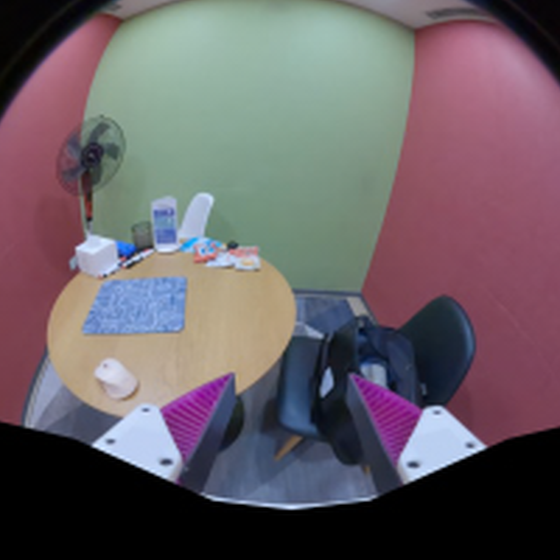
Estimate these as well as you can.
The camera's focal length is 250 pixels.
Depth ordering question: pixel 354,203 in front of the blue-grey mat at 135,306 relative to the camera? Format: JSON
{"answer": false}
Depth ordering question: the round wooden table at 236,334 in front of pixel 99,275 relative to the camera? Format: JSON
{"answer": true}
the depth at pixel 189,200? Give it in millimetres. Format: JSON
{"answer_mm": 1535}
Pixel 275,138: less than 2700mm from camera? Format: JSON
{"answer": true}
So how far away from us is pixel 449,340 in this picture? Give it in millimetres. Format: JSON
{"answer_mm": 625}
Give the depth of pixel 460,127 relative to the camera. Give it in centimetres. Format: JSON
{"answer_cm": 83.2}
